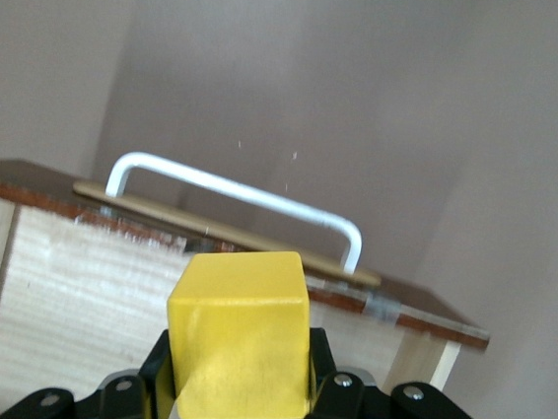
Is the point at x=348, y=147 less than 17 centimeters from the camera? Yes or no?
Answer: no
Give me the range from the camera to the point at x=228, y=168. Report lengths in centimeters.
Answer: 38.1 centimeters
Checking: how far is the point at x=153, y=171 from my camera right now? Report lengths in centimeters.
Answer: 37.5 centimeters
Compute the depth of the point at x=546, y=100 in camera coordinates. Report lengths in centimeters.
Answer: 37.8 centimeters
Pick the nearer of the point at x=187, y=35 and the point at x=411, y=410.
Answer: the point at x=411, y=410
